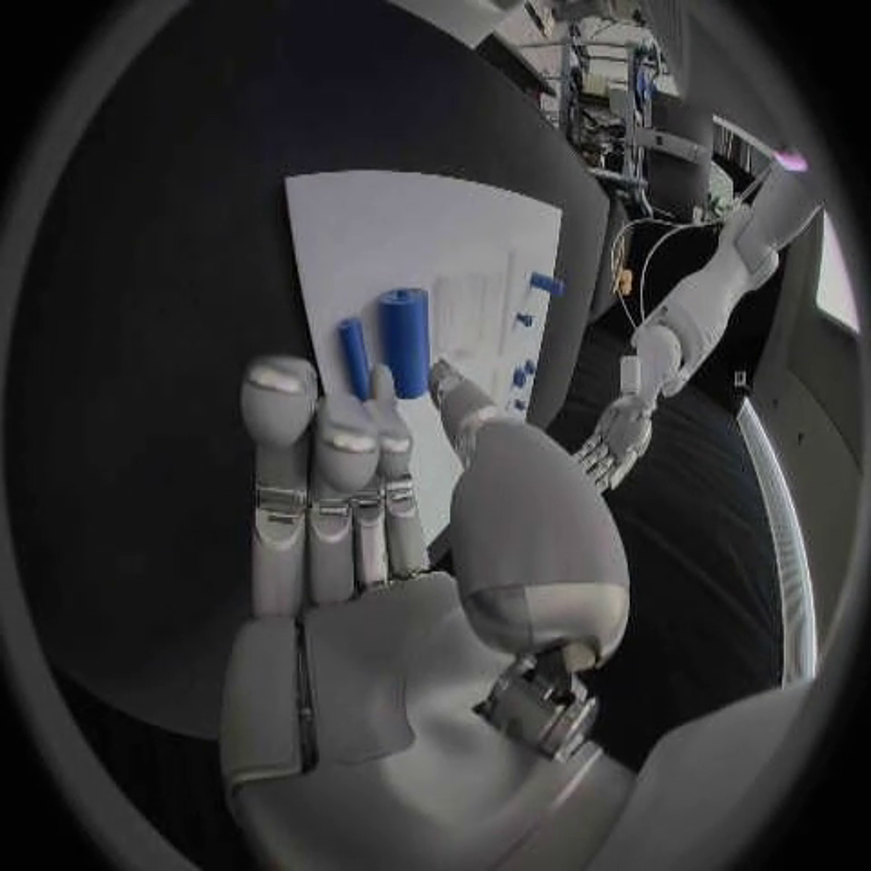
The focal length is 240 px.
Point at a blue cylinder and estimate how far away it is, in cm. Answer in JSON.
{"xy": [403, 313], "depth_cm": 14.8}
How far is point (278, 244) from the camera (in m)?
0.10
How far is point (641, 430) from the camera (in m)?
0.32
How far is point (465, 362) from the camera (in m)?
0.26
